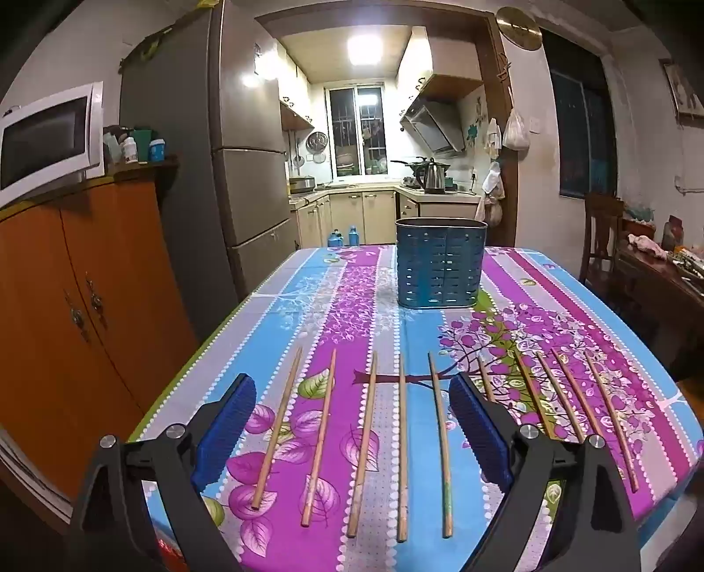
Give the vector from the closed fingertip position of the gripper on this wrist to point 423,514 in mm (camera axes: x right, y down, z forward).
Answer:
(59, 139, 32)

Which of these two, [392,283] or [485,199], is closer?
[392,283]

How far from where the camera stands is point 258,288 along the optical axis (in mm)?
593

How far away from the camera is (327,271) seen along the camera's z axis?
65.1 cm

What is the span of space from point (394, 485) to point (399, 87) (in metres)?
3.641

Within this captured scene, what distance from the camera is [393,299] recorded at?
494 millimetres

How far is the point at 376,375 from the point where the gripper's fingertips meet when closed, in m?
0.204

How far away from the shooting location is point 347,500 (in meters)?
0.183

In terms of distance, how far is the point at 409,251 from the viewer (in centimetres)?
42.3

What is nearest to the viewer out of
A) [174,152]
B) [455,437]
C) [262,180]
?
[455,437]

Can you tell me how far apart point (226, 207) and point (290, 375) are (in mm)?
731

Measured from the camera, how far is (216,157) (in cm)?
74.8

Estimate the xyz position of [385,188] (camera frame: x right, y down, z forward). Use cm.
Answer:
(40.5, -130.3, 296.9)

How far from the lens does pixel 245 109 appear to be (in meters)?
0.808

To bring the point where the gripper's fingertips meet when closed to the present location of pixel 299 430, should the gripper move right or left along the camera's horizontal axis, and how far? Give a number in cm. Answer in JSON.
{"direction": "left", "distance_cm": 5.3}

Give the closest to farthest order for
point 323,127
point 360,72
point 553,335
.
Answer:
1. point 553,335
2. point 360,72
3. point 323,127

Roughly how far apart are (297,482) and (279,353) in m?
0.204

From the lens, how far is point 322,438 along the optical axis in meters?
0.242

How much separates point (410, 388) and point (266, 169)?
3.625ft

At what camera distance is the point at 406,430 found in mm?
245

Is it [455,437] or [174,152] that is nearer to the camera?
[455,437]

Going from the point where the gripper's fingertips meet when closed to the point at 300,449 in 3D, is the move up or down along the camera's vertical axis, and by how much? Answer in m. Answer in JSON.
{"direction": "down", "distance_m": 0.112}

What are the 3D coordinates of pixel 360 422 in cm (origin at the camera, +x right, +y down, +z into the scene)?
(1.0, 12.7, 26.1)

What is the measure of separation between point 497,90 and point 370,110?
240.5cm

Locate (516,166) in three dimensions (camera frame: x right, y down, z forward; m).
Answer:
(0.980, -0.789, 1.241)

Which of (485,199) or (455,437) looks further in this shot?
(485,199)

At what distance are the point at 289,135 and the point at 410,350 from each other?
357.9cm
